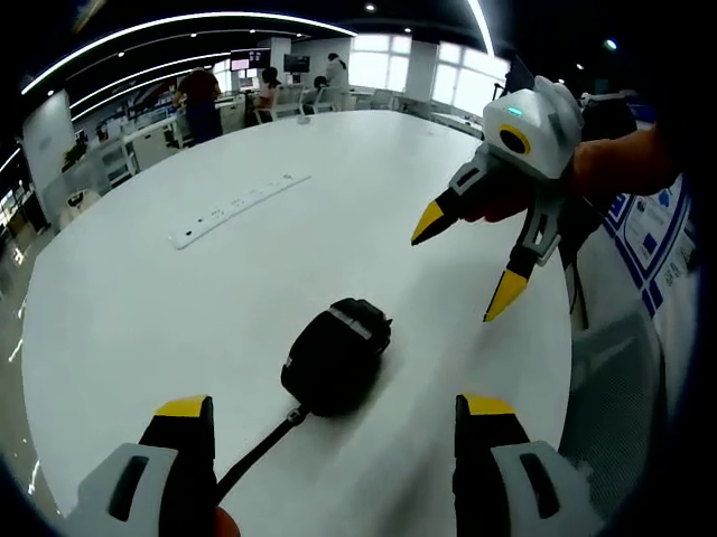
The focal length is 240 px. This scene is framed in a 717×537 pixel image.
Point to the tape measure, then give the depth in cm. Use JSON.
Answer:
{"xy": [335, 356], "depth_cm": 13.3}

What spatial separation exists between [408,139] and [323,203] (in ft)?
2.13

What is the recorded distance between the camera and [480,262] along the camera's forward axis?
0.32 meters

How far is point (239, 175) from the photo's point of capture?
1.488 ft

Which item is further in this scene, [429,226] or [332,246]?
[332,246]

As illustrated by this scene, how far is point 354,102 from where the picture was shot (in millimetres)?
3136

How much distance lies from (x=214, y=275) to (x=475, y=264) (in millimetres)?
363

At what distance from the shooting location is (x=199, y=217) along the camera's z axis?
1.129ft

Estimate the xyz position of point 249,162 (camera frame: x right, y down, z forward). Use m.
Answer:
(-0.232, -0.299, 0.503)

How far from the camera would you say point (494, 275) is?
0.31m

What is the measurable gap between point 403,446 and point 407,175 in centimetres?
53.4

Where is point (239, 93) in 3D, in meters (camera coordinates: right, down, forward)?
(-1.472, -2.703, 2.325)

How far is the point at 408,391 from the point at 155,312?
294 millimetres

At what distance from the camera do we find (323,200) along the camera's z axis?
389 millimetres

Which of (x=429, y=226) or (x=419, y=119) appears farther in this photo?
(x=419, y=119)

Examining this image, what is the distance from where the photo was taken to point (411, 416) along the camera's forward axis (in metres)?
0.18

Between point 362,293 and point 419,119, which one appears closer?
point 362,293

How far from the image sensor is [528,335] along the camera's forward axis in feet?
0.79
